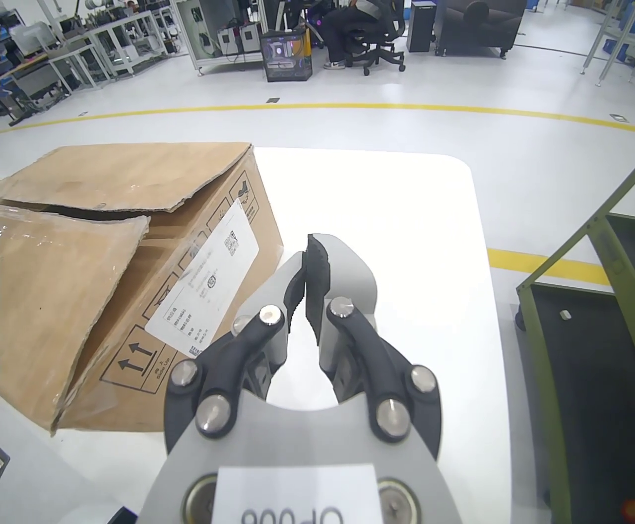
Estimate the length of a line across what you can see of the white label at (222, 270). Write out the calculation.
Real size ≈ 12.5 cm
Edges: (169, 345), (252, 230)
Size in pixels = √((252 - 169)² + (345 - 230)²) = 142 px
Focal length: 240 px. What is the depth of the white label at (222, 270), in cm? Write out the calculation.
Distance from the camera = focal length × real size / size in pixels = 240 × 12.5 / 142 = 21.1 cm
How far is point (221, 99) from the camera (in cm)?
241.0
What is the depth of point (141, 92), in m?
2.972
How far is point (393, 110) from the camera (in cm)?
184.0
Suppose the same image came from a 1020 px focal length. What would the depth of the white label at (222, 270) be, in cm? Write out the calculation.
Distance from the camera = focal length × real size / size in pixels = 1020 × 12.5 / 142 = 89.8 cm
